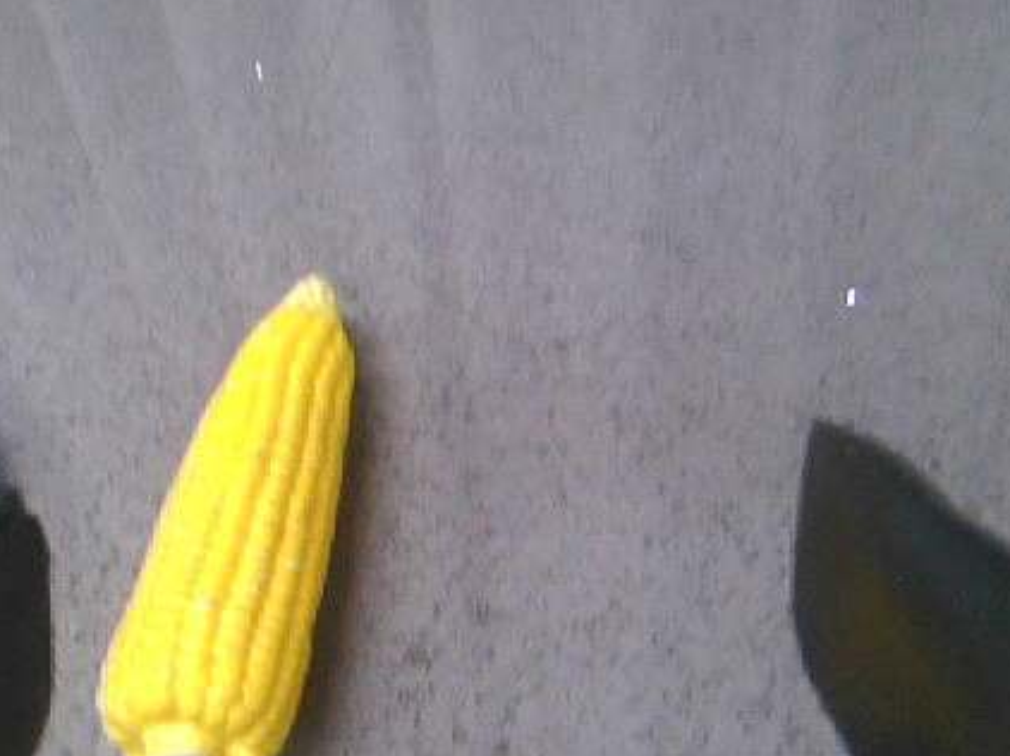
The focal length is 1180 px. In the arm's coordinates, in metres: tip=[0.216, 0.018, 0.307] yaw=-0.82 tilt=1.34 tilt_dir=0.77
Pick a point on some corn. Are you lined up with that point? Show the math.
Corn: at (204, 673)
Spot straight below the gripper: below the image
Gap right in the image: about -0.072 m
Gap up in the image: about 0.097 m
Image right, in the arm's axes = (cos(yaw), sin(yaw)) = (cos(-0.82), sin(-0.82)) = (0.682, -0.731)
Image up, in the arm's axes = (-sin(yaw), cos(yaw)) = (0.731, 0.682)
Move = gap right * image right + gap up * image up = -0.072 * (0.682, -0.731) + 0.097 * (0.731, 0.682) = (0.022, 0.119) m
Target = tip + move = (0.216, 0.018) + (0.022, 0.119) = (0.238, 0.137) m
Distance to move = sqrt(0.022^2 + 0.119^2) = 0.121 m
Lined up (within 0.02 m)? 0.121 >= 0.02, so no
